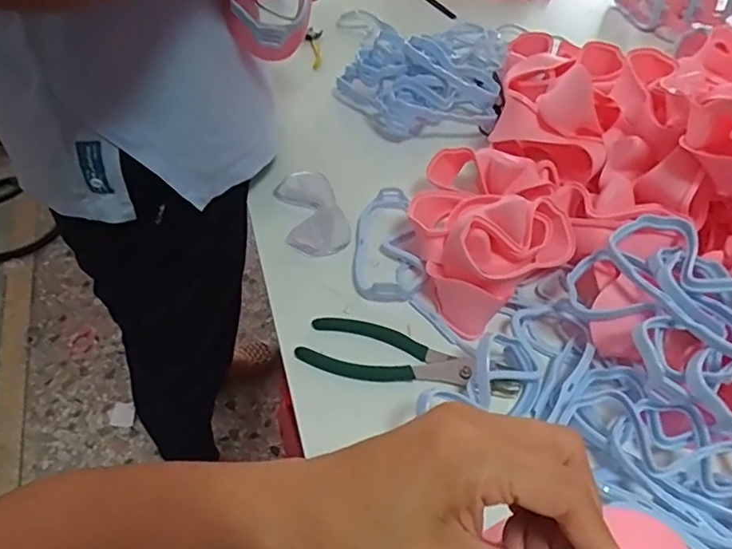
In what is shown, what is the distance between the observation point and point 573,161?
2.230 feet

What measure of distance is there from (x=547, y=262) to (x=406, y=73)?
13.89 inches

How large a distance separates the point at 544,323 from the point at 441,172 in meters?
0.214

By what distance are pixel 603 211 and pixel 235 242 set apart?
423mm

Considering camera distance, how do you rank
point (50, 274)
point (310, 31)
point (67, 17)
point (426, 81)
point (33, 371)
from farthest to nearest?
point (50, 274) > point (33, 371) > point (310, 31) > point (426, 81) > point (67, 17)

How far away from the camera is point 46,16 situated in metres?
0.438

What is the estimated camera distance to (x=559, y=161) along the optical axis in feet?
2.242

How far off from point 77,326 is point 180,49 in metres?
1.229

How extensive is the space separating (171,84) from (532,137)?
423 millimetres

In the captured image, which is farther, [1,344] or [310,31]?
[1,344]

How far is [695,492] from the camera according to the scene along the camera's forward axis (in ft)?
1.435

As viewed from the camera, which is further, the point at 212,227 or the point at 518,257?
the point at 212,227

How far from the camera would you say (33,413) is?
4.361 feet

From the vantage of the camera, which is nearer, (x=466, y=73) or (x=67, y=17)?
(x=67, y=17)

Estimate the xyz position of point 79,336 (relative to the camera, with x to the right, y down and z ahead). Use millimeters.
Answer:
(-770, 166, 1480)

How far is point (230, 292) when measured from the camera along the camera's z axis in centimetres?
75.2

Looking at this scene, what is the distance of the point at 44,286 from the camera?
1.668 metres

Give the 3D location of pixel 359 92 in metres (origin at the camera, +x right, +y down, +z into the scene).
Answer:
(-0.010, -0.267, 0.824)

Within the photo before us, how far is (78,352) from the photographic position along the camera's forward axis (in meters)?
1.460

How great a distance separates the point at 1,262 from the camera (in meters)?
1.671

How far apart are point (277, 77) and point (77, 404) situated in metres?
0.965

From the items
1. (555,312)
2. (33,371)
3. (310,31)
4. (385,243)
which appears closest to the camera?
(555,312)

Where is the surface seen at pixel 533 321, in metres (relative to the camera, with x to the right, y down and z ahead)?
(0.166, 0.046, 0.567)
